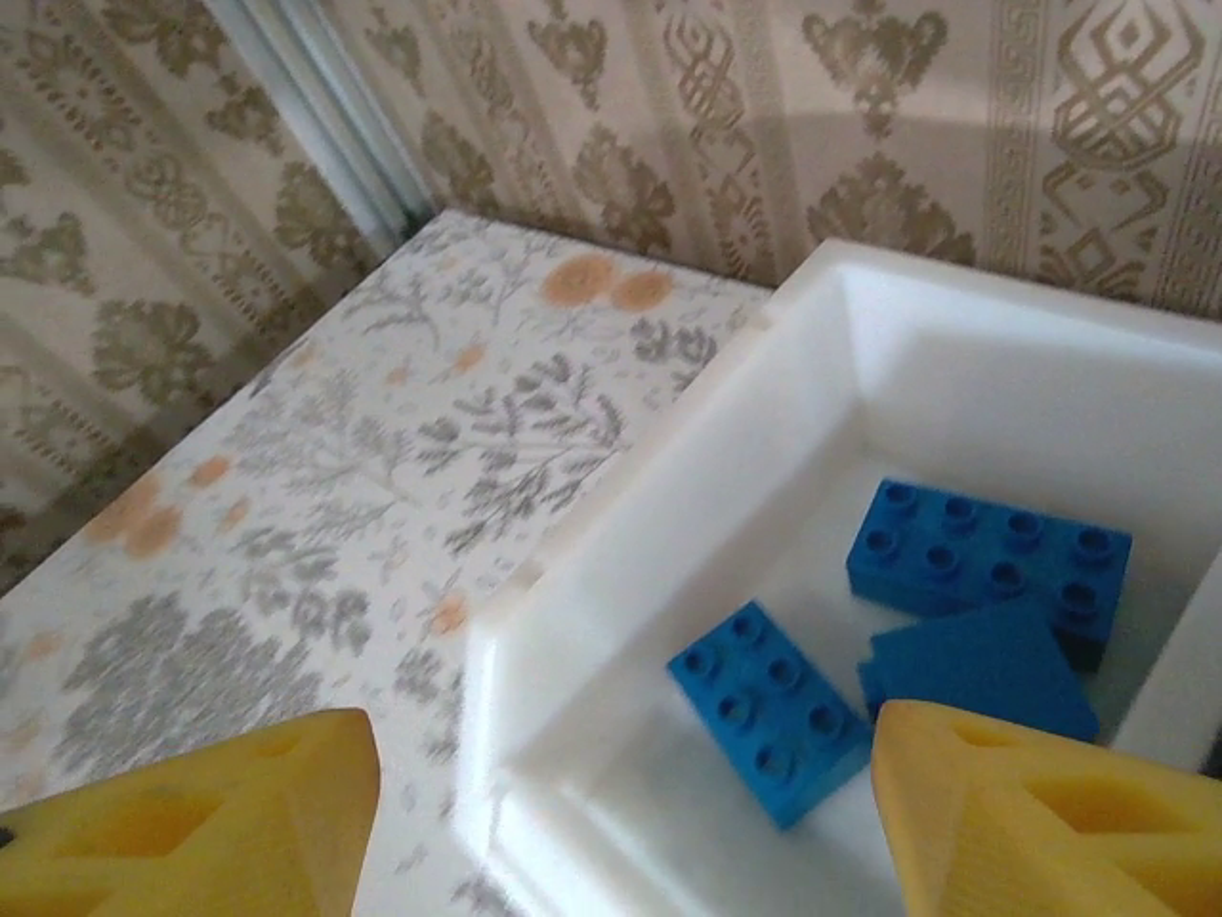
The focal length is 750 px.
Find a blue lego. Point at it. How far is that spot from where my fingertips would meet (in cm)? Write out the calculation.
Where the fingertips would meet: at (626, 742), depth: about 9.3 cm
Blue lego: at (795, 744), depth: about 18.1 cm
Ahead = object depth - fingertip depth = 18.1 - 9.3 = 8.8 cm
Right of the fingertips: about 4.2 cm
Down from the fingertips: about 3.4 cm
Total distance = sqrt(ahead^2 + right^2 + down^2) = sqrt(8.8^2 + 4.2^2 + 3.4^2) = 10.3 cm
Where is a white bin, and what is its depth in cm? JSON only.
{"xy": [1045, 400], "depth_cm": 17.9}
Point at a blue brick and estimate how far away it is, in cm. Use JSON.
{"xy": [990, 660], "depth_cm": 16.7}
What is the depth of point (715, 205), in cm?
33.2
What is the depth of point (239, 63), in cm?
43.5
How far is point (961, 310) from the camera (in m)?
0.181
